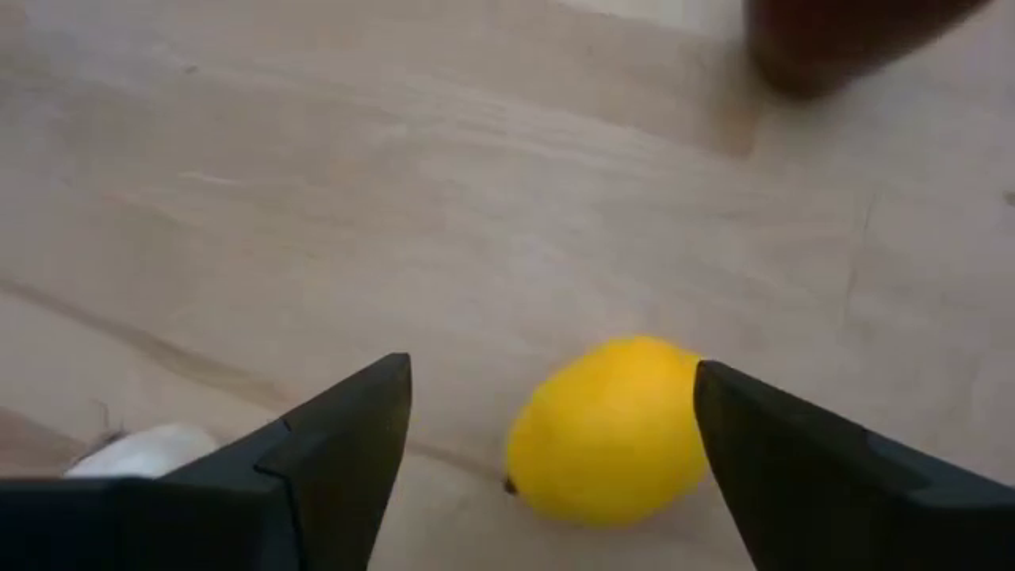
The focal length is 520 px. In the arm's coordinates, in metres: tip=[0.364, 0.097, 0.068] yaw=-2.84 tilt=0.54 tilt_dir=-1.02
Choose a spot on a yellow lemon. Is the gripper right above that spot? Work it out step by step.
Yellow lemon: at (611, 429)
Where the gripper would land: (568, 374)
Offset right in the picture ≈ 0.012 m
Offset up in the picture ≈ -0.014 m
Picture right, in the arm's axes = (cos(yaw), sin(yaw)) = (cos(-2.84), sin(-2.84)) = (-0.955, -0.297)
Picture up, in the arm's axes = (-sin(yaw), cos(yaw)) = (0.297, -0.955)
Move = offset right · picture right + offset up · picture up = 0.012 · (-0.955, -0.297) + (-0.014) · (0.297, -0.955) = (-0.016, 0.010) m
New position = tip + move = (0.364, 0.097) + (-0.016, 0.010) = (0.348, 0.107) m
Distance to move = √((-0.016)² + 0.010²) = 0.019 m
Lined up (within 0.02 m)? 0.019 < 0.02, so yes
